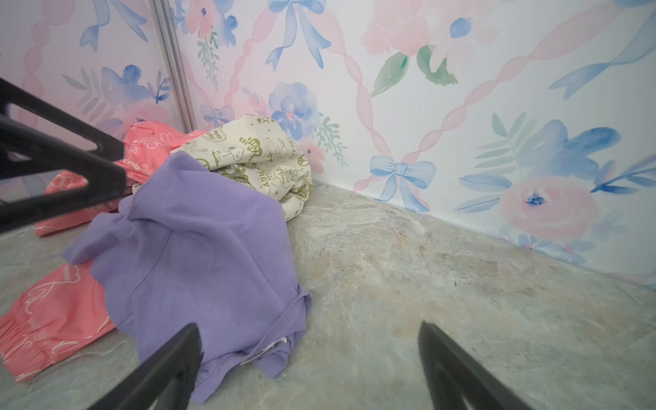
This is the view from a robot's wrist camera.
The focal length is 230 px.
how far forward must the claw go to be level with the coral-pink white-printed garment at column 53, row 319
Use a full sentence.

The approach depth from the fingertips to the coral-pink white-printed garment at column 53, row 319 is about 13 centimeters.

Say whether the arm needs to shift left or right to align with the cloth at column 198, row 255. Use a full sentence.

To bring the tool in line with the cloth at column 198, row 255, nudge it left.

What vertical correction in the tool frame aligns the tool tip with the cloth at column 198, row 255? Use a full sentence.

In the gripper's own frame, the vertical correction needed to align with the cloth at column 198, row 255 is 9 centimeters down.

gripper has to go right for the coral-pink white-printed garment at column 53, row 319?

no

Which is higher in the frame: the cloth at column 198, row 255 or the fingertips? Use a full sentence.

In the frame, the cloth at column 198, row 255 appears higher than the fingertips.

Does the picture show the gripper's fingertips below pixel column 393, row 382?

No.

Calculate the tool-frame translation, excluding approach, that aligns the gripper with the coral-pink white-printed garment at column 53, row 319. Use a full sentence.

Aligning the claw with the coral-pink white-printed garment at column 53, row 319 in the gripper frame takes 31 centimeters to the left and 15 centimeters down.

